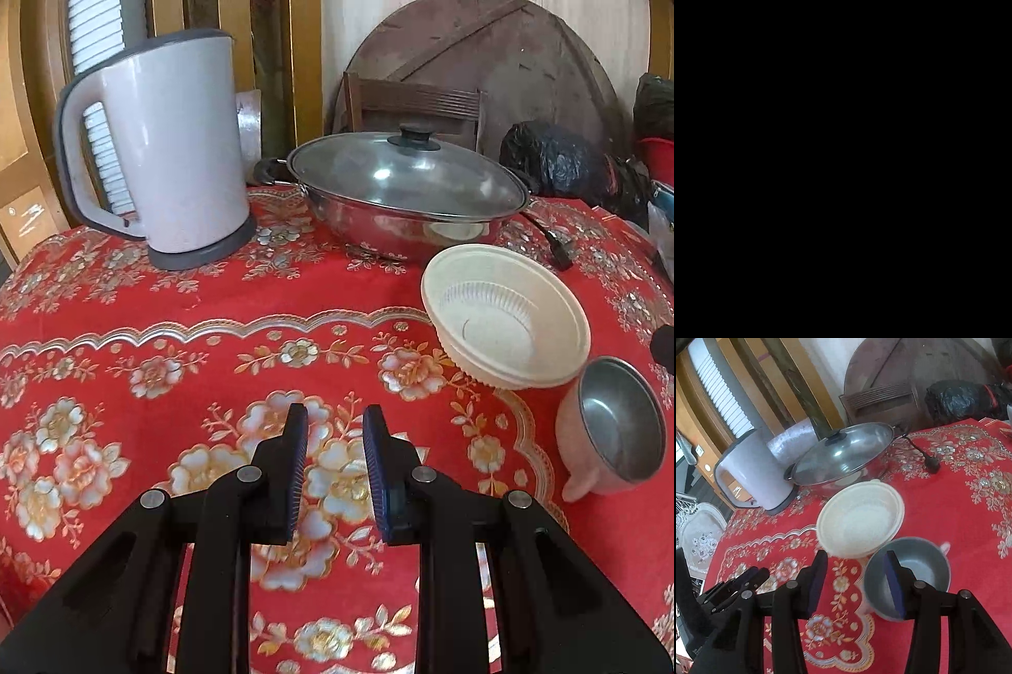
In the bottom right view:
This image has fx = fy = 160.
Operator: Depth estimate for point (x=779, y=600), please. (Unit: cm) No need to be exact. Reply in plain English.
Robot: Roughly 6 centimetres.
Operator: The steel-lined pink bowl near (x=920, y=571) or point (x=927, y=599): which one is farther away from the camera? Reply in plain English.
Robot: The steel-lined pink bowl near (x=920, y=571) is the farther one.
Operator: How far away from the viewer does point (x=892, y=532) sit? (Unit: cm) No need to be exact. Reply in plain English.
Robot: Roughly 20 centimetres from the viewpoint.
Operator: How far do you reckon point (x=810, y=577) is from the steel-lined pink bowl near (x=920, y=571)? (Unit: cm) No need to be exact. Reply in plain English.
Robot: They're about 16 centimetres apart.
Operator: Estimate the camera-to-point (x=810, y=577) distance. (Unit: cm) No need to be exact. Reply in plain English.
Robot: 9 centimetres from the camera.
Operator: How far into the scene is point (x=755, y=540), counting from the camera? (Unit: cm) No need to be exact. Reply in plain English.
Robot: Around 41 centimetres.
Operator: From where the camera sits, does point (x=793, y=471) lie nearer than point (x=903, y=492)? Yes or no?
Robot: No.
